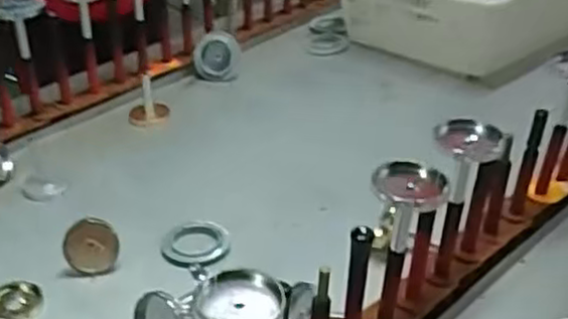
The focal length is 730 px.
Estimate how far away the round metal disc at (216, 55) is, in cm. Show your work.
Opposite edges: (216, 30), (216, 81)
Actual size ≈ 9.1 cm
Size in the image = 81 - 30 = 51 px
Depth = focal length × actual size / size in the image = 730 × 9.1 / 51 = 130.3 cm
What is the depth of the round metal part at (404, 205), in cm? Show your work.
Opposite edges: (405, 160), (405, 252)
Actual size ≈ 8.3 cm
Size in the image = 252 - 160 = 92 px
Depth = focal length × actual size / size in the image = 730 × 8.3 / 92 = 65.9 cm
